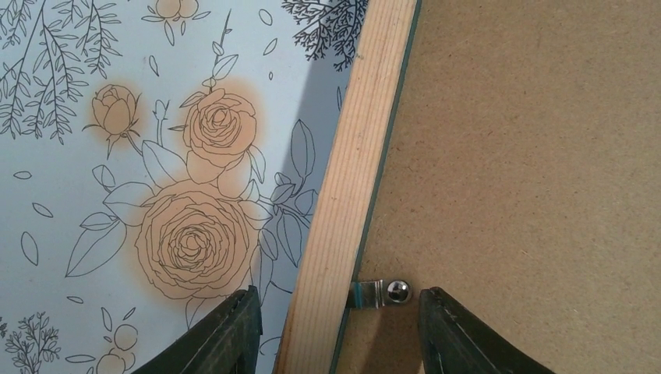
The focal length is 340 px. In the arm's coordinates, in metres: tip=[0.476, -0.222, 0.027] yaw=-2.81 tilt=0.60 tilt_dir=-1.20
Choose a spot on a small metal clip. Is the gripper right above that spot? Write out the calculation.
Small metal clip: at (375, 294)
Spot straight below the gripper: (338, 307)
Error right in the image: about 0.011 m
Error up in the image: about 0.002 m
Image right, in the arm's axes = (cos(yaw), sin(yaw)) = (cos(-2.81), sin(-2.81)) = (-0.946, -0.326)
Image up, in the arm's axes = (-sin(yaw), cos(yaw)) = (0.326, -0.946)
Move = error right * image right + error up * image up = 0.011 * (-0.946, -0.326) + 0.002 * (0.326, -0.946) = (-0.010, -0.005) m
New position = tip + move = (0.476, -0.222) + (-0.010, -0.005) = (0.466, -0.227) m
Length of the move = sqrt((-0.010)^2 + (-0.005)^2) = 0.011 m
Lined up (within 0.02 m)? 0.011 < 0.02, so yes
